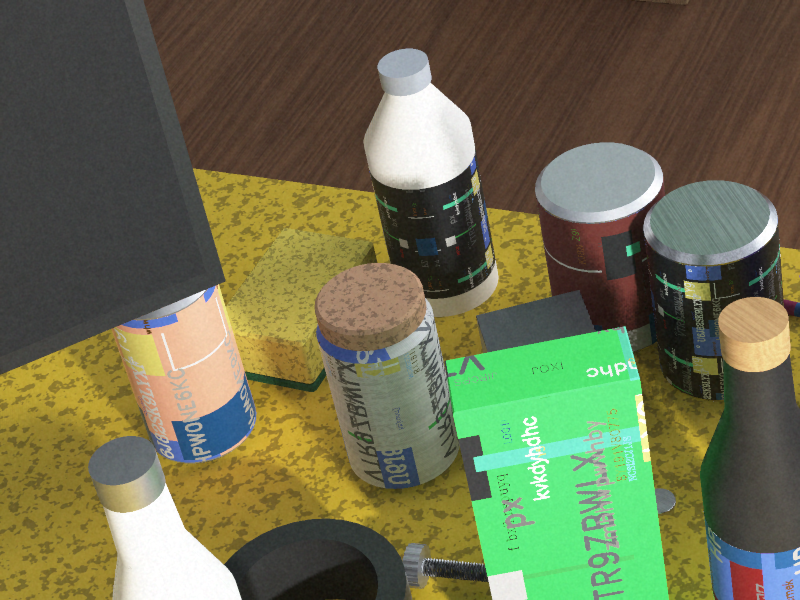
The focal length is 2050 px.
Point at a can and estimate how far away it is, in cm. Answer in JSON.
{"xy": [188, 378], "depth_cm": 117.2}
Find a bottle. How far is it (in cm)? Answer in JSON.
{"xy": [430, 187], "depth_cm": 121.9}
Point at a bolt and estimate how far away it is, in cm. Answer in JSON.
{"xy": [431, 567], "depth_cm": 110.3}
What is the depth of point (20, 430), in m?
1.270
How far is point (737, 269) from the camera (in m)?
1.116
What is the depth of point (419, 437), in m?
1.145
